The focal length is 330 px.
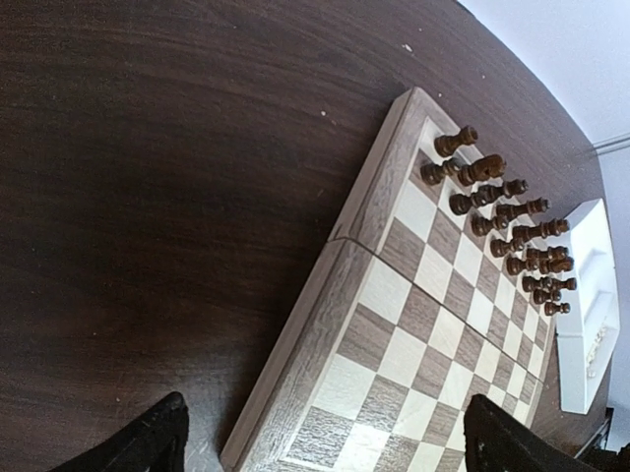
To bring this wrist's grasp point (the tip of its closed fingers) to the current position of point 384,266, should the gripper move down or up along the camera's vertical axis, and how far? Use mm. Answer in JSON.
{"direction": "up", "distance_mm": 41}

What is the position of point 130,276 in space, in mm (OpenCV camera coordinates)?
(-94, 15, 141)

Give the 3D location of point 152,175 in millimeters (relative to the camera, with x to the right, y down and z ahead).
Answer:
(-88, -36, 152)

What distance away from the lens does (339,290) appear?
0.169 meters

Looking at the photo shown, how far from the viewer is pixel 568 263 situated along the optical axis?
269 mm

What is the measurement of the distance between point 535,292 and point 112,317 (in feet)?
1.120

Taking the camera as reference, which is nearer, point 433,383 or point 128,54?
point 128,54

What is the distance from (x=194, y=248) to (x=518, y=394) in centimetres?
29.7

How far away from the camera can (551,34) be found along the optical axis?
39.2 centimetres

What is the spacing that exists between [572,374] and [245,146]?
478mm

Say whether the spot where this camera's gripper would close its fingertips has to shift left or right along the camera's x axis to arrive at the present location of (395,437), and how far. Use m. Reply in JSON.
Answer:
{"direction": "right", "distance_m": 0.042}

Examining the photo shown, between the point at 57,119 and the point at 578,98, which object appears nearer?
the point at 57,119

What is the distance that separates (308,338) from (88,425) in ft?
0.403

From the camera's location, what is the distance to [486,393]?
0.741ft

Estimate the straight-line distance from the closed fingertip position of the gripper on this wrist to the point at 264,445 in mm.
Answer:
69

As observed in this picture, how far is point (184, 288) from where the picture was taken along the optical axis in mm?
154

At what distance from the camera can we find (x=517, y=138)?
1.182 ft

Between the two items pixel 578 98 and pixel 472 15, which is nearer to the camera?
pixel 472 15

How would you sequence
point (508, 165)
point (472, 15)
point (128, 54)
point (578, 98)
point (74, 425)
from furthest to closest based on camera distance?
point (578, 98)
point (472, 15)
point (508, 165)
point (128, 54)
point (74, 425)

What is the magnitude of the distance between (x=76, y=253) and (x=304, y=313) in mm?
119

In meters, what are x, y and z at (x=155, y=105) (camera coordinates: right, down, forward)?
(-0.093, -0.077, 0.155)

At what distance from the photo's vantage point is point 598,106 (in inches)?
20.87

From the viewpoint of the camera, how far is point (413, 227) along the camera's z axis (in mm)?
202

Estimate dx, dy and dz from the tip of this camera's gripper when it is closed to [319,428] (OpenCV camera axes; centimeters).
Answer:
(-0.4, 4.1, 6.0)

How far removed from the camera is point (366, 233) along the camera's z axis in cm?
18.3

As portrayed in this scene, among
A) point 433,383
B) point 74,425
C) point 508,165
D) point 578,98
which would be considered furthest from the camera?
point 578,98

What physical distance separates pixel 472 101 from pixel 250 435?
0.363 meters
